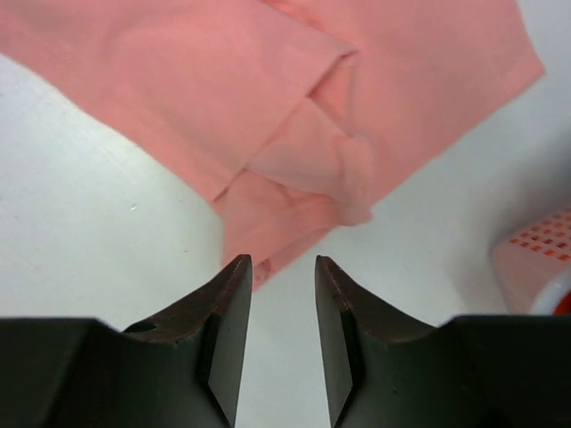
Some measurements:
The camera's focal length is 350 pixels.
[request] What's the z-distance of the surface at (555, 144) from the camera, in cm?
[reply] Somewhere near 29.5 cm.
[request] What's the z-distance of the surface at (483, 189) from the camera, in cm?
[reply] Somewhere near 30.1 cm.
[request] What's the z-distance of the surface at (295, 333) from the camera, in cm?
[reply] Somewhere near 32.9 cm.
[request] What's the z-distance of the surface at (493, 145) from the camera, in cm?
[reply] Somewhere near 28.8 cm.
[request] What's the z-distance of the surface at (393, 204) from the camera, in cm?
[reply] Somewhere near 29.5 cm.
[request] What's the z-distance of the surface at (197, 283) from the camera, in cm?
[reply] Somewhere near 29.8 cm.
